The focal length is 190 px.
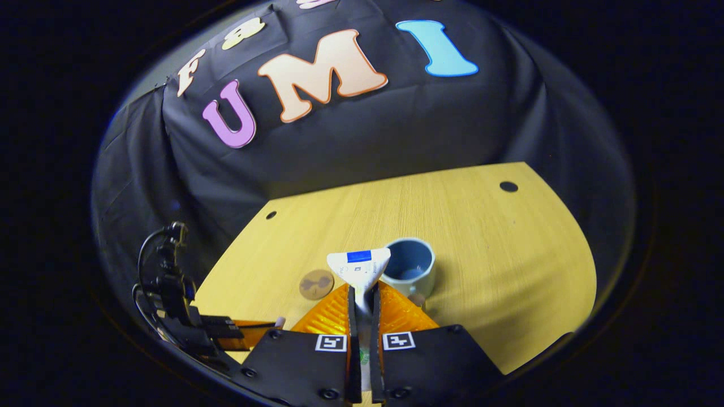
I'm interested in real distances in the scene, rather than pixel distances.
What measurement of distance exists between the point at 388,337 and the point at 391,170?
569 millimetres

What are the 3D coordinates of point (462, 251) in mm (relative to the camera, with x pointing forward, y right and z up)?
(293, 187, -91)

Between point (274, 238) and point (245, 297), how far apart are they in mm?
240

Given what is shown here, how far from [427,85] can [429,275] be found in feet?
1.765

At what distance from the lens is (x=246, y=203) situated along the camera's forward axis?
73.2 cm

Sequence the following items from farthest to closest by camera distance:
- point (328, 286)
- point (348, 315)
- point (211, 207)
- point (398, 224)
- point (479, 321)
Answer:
1. point (211, 207)
2. point (398, 224)
3. point (328, 286)
4. point (479, 321)
5. point (348, 315)

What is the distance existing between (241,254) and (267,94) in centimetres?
64.9

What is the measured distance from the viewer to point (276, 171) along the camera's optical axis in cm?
66.3

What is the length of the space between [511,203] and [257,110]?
85.4 centimetres

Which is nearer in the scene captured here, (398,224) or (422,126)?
(398,224)

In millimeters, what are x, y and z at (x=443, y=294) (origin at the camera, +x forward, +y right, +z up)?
(242, 130, -158)

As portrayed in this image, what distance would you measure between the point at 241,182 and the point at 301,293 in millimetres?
624

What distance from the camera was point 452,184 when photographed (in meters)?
0.467

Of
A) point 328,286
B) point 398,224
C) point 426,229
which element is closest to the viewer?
point 328,286

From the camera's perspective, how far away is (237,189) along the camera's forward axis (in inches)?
26.58

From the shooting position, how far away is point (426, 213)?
0.412 meters

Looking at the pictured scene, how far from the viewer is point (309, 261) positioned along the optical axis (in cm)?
40.4

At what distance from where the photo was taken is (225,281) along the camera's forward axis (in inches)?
16.61

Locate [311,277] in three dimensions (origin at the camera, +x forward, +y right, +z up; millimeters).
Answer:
(356, -112, -172)

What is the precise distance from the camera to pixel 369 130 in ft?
1.684

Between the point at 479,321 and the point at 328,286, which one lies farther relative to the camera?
the point at 328,286

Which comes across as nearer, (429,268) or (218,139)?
(429,268)

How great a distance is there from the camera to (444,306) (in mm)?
223
